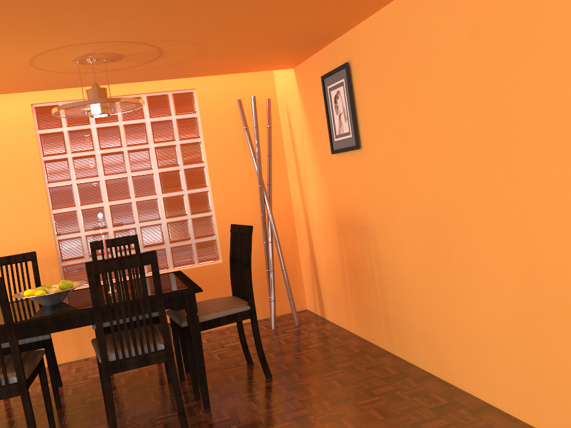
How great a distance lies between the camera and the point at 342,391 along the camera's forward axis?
2.65m

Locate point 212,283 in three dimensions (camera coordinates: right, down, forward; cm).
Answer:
(-52, 50, 408)

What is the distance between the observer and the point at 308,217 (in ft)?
13.0

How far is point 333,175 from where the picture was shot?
11.3 ft

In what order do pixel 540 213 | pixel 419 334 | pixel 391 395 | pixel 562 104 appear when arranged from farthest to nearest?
pixel 419 334, pixel 391 395, pixel 540 213, pixel 562 104

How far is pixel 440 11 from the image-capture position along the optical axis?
221cm

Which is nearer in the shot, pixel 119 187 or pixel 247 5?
pixel 247 5

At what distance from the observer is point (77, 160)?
3794 millimetres

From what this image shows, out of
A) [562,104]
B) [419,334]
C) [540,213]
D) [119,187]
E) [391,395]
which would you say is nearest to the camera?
[562,104]

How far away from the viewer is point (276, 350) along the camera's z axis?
340 cm

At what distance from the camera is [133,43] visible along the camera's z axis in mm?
2580

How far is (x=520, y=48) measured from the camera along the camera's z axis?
6.07ft

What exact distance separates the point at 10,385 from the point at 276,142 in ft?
8.31

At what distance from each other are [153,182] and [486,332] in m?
2.49

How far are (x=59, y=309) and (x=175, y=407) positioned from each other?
723 millimetres

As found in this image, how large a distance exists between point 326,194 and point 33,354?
1903 millimetres

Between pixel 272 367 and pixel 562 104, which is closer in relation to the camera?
pixel 562 104

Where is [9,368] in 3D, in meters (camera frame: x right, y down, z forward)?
(-1.12, 0.62, 2.29)

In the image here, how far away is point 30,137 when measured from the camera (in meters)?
3.69

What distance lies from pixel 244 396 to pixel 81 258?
1.68m

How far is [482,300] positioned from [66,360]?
9.14 feet

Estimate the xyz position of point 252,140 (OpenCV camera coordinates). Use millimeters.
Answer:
(-239, -531, 4150)

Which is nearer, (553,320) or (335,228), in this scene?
(553,320)
